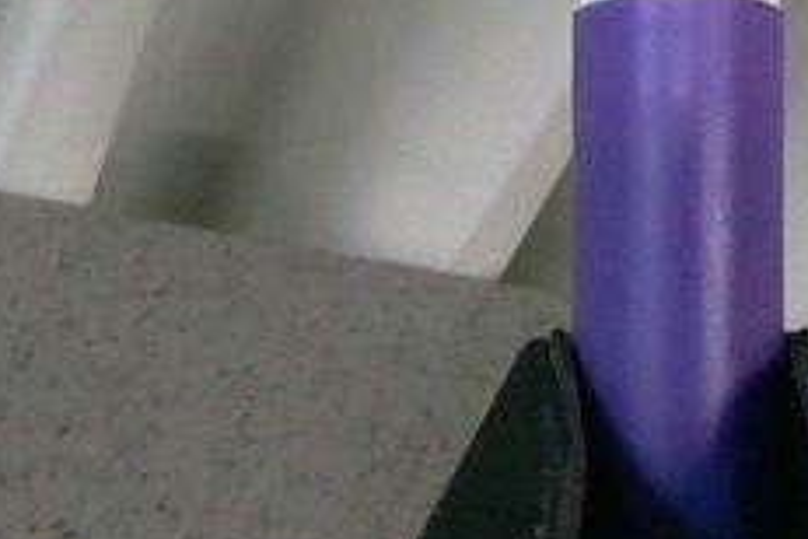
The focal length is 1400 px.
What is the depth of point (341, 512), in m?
0.35
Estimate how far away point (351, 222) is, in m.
0.44
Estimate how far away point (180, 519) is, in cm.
32.5
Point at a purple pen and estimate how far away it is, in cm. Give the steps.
Position in the image: (683, 36)
Edge pixels: (592, 423), (778, 423)
Size in pixels = 778 - 592 = 186 px
True size ≈ 1.2 cm
Depth = focal length · true size / size in pixels = 1400 · 1.2 / 186 = 9.0 cm
